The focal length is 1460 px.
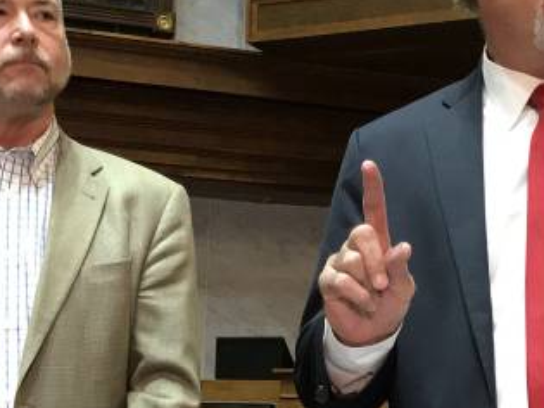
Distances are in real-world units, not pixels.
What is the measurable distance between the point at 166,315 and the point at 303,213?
16.8ft

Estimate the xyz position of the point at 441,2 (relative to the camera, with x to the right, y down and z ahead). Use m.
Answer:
(0.76, -0.90, 6.47)

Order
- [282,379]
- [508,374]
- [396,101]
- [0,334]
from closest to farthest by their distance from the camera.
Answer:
[508,374] < [0,334] < [282,379] < [396,101]

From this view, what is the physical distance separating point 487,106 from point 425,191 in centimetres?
21

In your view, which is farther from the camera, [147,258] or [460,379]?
[147,258]

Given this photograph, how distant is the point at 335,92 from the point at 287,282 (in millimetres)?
1106

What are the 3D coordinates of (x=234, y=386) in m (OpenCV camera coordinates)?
(-0.16, 0.76, 6.12)

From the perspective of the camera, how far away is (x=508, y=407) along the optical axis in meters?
1.91

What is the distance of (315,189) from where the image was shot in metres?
7.36

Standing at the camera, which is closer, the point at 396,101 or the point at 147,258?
the point at 147,258

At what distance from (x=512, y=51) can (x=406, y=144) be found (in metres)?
0.23

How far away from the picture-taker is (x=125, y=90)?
6.96m

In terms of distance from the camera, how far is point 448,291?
201 centimetres

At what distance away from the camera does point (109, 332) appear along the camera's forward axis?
266cm

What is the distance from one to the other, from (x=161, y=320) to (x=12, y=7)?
69 cm

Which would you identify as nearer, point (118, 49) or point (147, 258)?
point (147, 258)

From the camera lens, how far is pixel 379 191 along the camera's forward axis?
183 centimetres

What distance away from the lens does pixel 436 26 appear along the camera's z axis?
21.4 ft

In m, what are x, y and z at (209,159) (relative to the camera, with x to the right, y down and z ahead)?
(-0.30, -0.21, 7.13)

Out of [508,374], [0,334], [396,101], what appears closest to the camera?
[508,374]

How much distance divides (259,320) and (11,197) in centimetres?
482

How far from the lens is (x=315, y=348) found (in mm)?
2066

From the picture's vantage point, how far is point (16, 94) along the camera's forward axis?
110 inches
